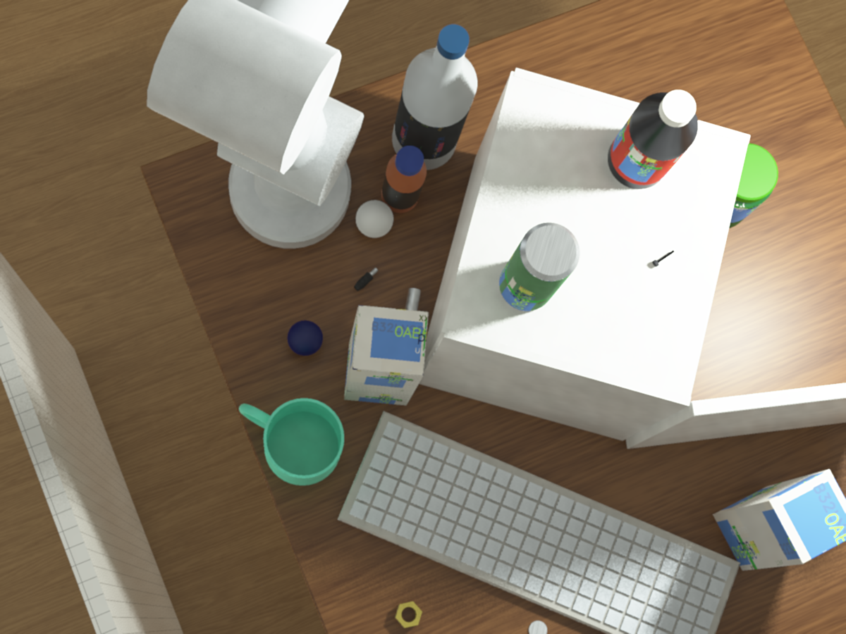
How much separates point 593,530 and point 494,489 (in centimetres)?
11.9

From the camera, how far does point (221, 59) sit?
3.519 feet

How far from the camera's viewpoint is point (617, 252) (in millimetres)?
1408

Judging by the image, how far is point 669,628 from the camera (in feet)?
5.237

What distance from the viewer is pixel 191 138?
2.519 m

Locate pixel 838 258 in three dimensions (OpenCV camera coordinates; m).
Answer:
(0.493, -0.069, 1.721)

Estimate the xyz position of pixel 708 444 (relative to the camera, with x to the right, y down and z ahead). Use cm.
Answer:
(32.7, 14.6, 166.0)

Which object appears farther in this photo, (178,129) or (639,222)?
(178,129)

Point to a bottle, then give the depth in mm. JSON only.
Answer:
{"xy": [436, 98], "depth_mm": 1494}

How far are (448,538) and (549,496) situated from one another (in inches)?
4.82

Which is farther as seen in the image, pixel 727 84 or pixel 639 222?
pixel 727 84

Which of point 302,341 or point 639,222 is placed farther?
point 302,341

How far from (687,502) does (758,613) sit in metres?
0.146

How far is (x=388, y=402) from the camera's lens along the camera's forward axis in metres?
1.625

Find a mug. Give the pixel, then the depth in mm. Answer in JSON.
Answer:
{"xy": [299, 439], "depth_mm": 1613}

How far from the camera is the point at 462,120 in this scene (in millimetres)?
1567

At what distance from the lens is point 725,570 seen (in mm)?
1615

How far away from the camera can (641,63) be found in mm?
1749

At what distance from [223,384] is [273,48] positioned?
4.627 ft
